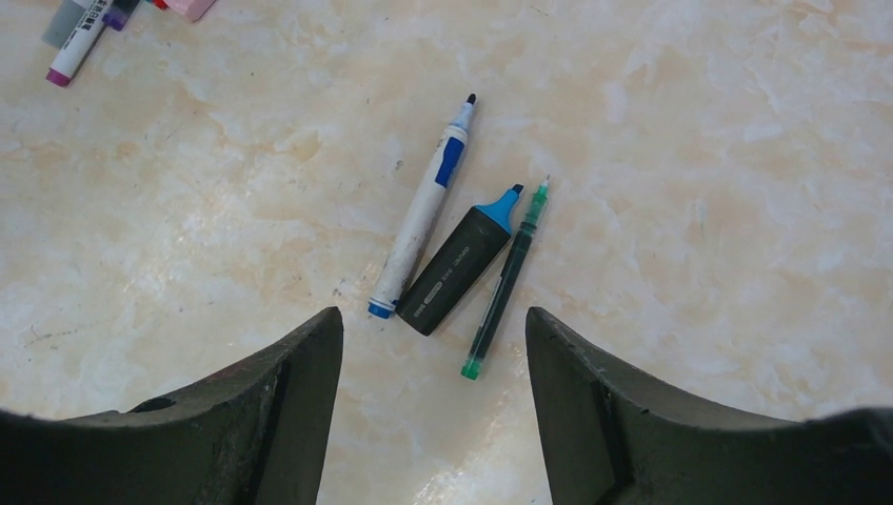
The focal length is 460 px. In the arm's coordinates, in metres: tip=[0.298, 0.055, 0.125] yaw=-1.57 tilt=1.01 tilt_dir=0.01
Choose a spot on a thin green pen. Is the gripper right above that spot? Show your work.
Thin green pen: at (522, 241)
Spot straight below the gripper: (440, 319)
Offset right in the picture ≈ 0.046 m
Offset up in the picture ≈ 0.043 m
Picture right, in the arm's axes = (cos(yaw), sin(yaw)) = (cos(-1.57), sin(-1.57)) = (0.001, -1.000)
Picture up, in the arm's axes = (-sin(yaw), cos(yaw)) = (1.000, 0.001)
Move = offset right × picture right + offset up × picture up = 0.046 × (0.001, -1.000) + 0.043 × (1.000, 0.001) = (0.043, -0.046) m
Target = tip + move = (0.298, 0.055) + (0.043, -0.046) = (0.341, 0.009) m
Length of the move = √(0.043² + (-0.046)²) = 0.063 m
Lined up (within 0.02 m)? 0.063 ≥ 0.02, so no
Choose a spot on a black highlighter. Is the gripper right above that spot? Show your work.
Black highlighter: at (473, 246)
Spot straight below the gripper: (440, 319)
Offset right in the picture ≈ 0.018 m
Offset up in the picture ≈ 0.039 m
Picture right, in the arm's axes = (cos(yaw), sin(yaw)) = (cos(-1.57), sin(-1.57)) = (0.001, -1.000)
Picture up, in the arm's axes = (-sin(yaw), cos(yaw)) = (1.000, 0.001)
Move = offset right × picture right + offset up × picture up = 0.018 × (0.001, -1.000) + 0.039 × (1.000, 0.001) = (0.039, -0.018) m
Target = tip + move = (0.298, 0.055) + (0.039, -0.018) = (0.337, 0.037) m
Length of the move = √(0.039² + (-0.018)²) = 0.043 m
Lined up (within 0.02 m)? 0.043 ≥ 0.02, so no
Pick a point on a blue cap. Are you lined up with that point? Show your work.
Blue cap: at (382, 312)
Spot straight below the gripper: (440, 319)
Offset right in the picture ≈ -0.032 m
Offset up in the picture ≈ 0.003 m
Picture right, in the arm's axes = (cos(yaw), sin(yaw)) = (cos(-1.57), sin(-1.57)) = (0.001, -1.000)
Picture up, in the arm's axes = (-sin(yaw), cos(yaw)) = (1.000, 0.001)
Move = offset right × picture right + offset up × picture up = -0.032 × (0.001, -1.000) + 0.003 × (1.000, 0.001) = (0.003, 0.032) m
Target = tip + move = (0.298, 0.055) + (0.003, 0.032) = (0.301, 0.087) m
Length of the move = √(0.003² + 0.032²) = 0.032 m
Lined up (within 0.02 m)? 0.032 ≥ 0.02, so no
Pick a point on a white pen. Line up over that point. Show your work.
White pen: at (395, 279)
Spot straight below the gripper: (440, 319)
Offset right in the picture ≈ -0.025 m
Offset up in the picture ≈ 0.021 m
Picture right, in the arm's axes = (cos(yaw), sin(yaw)) = (cos(-1.57), sin(-1.57)) = (0.001, -1.000)
Picture up, in the arm's axes = (-sin(yaw), cos(yaw)) = (1.000, 0.001)
Move = offset right × picture right + offset up × picture up = -0.025 × (0.001, -1.000) + 0.021 × (1.000, 0.001) = (0.021, 0.025) m
Target = tip + move = (0.298, 0.055) + (0.021, 0.025) = (0.319, 0.080) m
Length of the move = √(0.021² + 0.025²) = 0.033 m
Already lined up (within 0.02 m)? 0.033 ≥ 0.02, so no
